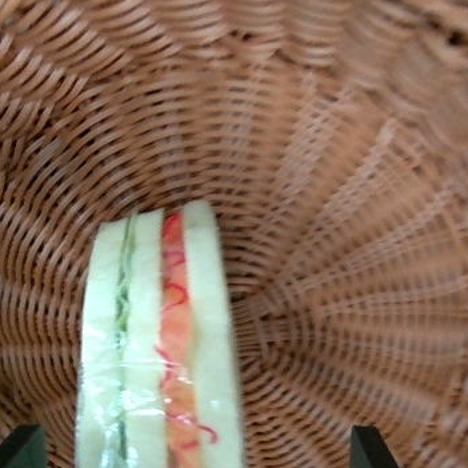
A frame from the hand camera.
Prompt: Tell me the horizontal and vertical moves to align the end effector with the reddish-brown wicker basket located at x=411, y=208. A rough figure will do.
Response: right 82 mm; up 68 mm

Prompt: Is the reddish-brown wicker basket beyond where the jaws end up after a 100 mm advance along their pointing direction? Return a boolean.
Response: false

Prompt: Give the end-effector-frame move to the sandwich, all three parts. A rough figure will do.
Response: left 12 mm; up 14 mm; back 4 mm

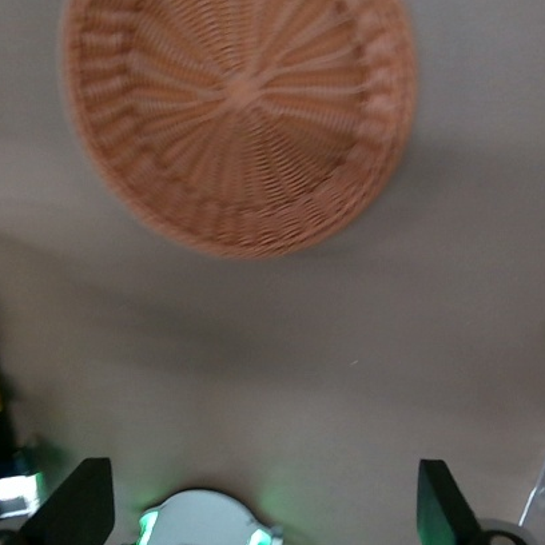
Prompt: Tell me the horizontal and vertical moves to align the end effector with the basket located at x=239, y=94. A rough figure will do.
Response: left 48 mm; up 186 mm

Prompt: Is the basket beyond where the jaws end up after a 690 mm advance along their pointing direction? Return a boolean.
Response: false

